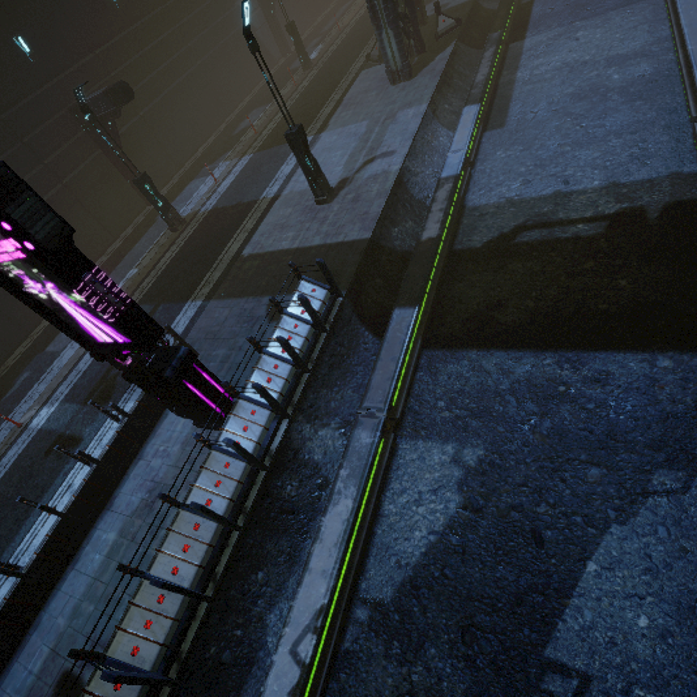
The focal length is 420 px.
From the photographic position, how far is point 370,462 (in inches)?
314

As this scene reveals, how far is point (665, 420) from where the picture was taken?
710cm

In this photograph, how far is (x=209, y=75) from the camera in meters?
25.8

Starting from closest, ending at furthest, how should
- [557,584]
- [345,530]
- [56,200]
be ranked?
[557,584]
[345,530]
[56,200]

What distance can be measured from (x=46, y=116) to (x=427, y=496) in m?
21.6

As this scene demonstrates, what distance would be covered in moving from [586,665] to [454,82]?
2019 centimetres

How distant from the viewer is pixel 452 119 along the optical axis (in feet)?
54.8

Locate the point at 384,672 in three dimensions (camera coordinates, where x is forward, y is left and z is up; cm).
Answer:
(637, -56, -509)

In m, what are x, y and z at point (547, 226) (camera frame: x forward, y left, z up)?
(11.23, -5.32, 3.24)

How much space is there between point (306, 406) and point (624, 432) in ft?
20.2

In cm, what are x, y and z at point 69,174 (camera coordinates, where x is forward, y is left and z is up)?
(1904, 1244, 775)

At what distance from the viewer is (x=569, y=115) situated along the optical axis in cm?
1414

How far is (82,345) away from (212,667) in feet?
20.4

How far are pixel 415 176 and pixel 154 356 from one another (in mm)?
10551

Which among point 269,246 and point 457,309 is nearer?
point 457,309

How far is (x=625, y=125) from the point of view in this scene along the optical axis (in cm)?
1262

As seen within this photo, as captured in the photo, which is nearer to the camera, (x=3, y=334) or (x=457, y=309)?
(x=457, y=309)

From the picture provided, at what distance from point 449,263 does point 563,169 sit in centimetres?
461

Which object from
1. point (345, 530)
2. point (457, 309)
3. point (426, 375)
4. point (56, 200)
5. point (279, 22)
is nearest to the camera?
point (345, 530)

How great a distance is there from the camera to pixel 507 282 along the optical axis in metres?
10.5

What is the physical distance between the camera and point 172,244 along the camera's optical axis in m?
17.7

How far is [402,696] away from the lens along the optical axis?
6.10 m

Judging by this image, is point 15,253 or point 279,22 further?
point 279,22
